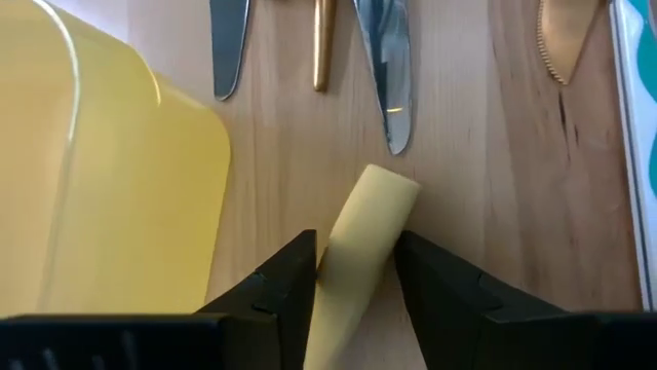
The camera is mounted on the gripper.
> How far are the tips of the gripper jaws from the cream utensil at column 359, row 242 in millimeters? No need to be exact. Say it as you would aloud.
sixteen millimetres
